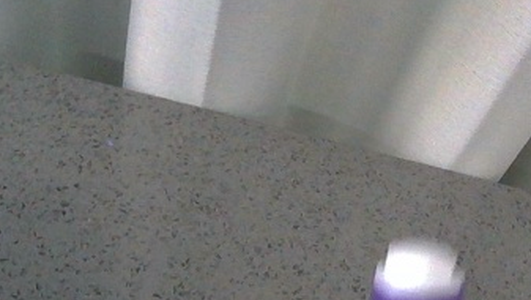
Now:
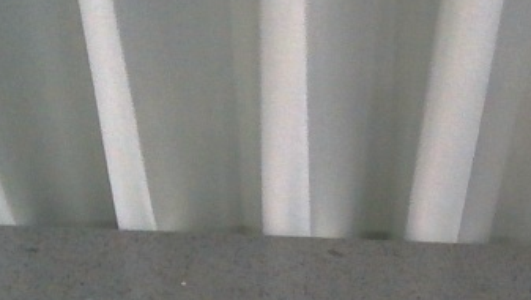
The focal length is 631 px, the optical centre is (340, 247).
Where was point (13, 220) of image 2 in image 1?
out of view
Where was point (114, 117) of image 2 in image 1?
out of view
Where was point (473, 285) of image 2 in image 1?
[192, 193]
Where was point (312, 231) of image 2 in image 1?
out of view
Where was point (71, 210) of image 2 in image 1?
out of view
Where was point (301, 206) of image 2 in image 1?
out of view
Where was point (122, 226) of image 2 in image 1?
out of view
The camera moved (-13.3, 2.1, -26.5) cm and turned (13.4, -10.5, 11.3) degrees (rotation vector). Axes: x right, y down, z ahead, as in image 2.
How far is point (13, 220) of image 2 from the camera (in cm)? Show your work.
Same point in image 1: out of view, so can't triangulate
Depth: about 61.2 cm
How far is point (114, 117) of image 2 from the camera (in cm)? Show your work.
Same point in image 1: out of view, so can't triangulate
Depth: about 54.5 cm
